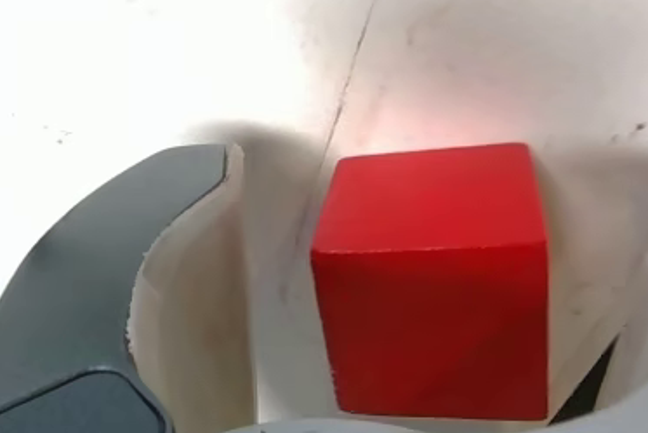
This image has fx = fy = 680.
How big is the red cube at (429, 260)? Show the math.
Actual size ~ 5.4 cm
Edge pixels: (429, 152), (429, 416)
Size in the image = 416 - 152 = 264 px
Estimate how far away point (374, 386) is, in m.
0.132
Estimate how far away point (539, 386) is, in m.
0.123
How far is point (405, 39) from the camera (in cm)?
13.8
